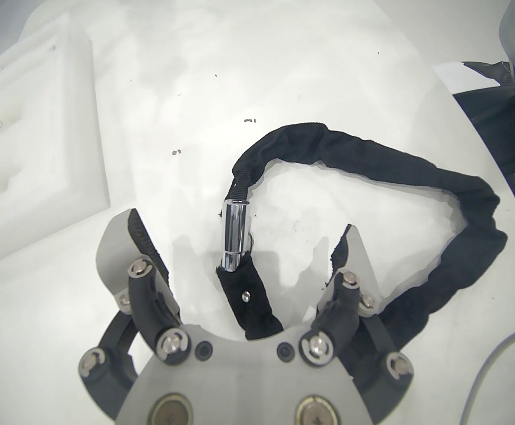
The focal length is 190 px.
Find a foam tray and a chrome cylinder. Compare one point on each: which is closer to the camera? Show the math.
Foam tray: pixel (48, 120), depth ≈ 17.7 cm
Chrome cylinder: pixel (235, 233), depth ≈ 12.8 cm
Comparison: 12.8 < 17.7
Answer: chrome cylinder
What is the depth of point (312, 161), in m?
0.17
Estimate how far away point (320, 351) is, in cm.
5.6
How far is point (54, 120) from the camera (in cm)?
17.5
